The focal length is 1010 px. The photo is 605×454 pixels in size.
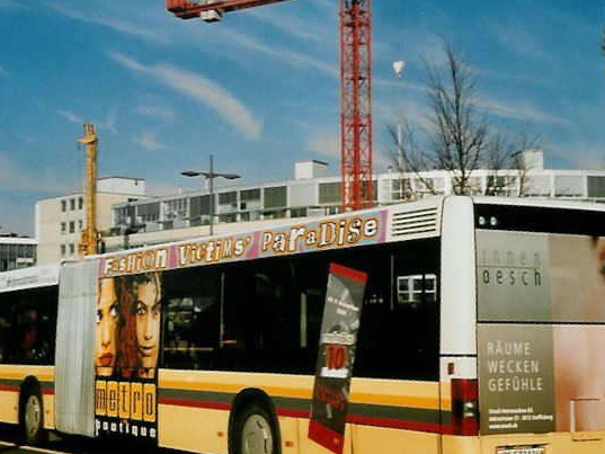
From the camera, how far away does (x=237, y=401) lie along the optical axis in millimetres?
11436

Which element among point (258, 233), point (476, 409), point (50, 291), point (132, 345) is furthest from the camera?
point (50, 291)

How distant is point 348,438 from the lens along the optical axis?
31.6 ft

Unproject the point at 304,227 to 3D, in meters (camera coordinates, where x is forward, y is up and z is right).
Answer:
(10.75, 0.00, 0.02)

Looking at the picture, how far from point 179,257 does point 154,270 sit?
719 millimetres

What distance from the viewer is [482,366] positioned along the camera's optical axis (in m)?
8.54

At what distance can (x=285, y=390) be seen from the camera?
1064 cm

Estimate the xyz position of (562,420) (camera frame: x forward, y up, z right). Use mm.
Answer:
(8823, -1695, 2275)

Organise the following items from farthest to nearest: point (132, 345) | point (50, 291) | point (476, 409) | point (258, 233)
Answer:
point (50, 291)
point (132, 345)
point (258, 233)
point (476, 409)

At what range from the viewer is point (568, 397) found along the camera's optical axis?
29.1ft

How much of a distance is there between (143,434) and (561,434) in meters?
6.43

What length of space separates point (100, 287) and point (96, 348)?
90 cm

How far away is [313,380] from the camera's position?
10199 millimetres

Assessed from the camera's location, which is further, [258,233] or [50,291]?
[50,291]

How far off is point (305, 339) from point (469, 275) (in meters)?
2.41

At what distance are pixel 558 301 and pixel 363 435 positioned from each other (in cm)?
218

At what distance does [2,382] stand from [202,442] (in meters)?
6.69

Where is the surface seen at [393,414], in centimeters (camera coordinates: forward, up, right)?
(904, -168, 82)

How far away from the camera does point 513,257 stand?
29.1 ft

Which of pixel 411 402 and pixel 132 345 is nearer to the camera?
pixel 411 402

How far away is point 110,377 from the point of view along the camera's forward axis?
14.3 m

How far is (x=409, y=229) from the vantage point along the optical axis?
9119 millimetres

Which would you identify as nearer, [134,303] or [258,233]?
[258,233]
